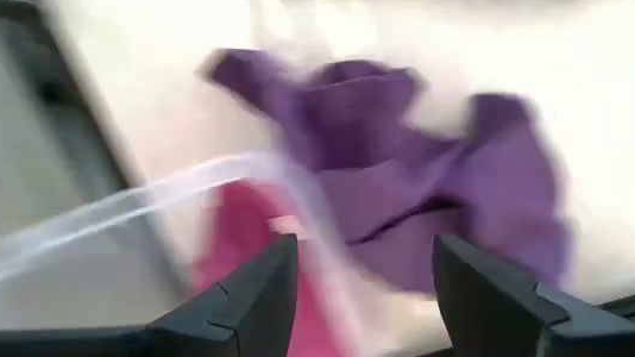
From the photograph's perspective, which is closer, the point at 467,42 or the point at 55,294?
the point at 467,42

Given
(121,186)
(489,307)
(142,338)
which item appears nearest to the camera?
(142,338)

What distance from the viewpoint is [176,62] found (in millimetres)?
303

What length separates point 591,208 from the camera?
0.310 meters

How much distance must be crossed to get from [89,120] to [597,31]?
0.400 meters

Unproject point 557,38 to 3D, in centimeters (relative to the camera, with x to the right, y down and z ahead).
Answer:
(17.8, -10.4, 27.8)

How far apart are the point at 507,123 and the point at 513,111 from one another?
0.036ft

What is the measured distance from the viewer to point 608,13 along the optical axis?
0.888 ft

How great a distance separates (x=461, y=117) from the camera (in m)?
0.298

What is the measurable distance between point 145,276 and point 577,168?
1.262 ft

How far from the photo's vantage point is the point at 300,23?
289 millimetres

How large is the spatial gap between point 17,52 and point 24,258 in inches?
7.31

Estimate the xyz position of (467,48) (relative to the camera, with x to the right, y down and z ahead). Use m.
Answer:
(0.113, -0.098, 0.284)

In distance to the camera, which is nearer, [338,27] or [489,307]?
[489,307]

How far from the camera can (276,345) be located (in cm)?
7.9

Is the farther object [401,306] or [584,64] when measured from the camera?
[401,306]

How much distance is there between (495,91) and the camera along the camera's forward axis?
0.291 metres

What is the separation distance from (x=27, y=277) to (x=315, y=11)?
0.357 metres

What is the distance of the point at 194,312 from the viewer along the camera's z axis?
0.063 metres

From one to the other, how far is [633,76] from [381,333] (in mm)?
296

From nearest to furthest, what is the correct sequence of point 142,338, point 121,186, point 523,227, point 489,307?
point 142,338
point 489,307
point 523,227
point 121,186

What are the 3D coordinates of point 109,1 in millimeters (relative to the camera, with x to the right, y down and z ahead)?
(-155, -133, 294)

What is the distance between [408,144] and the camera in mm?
284
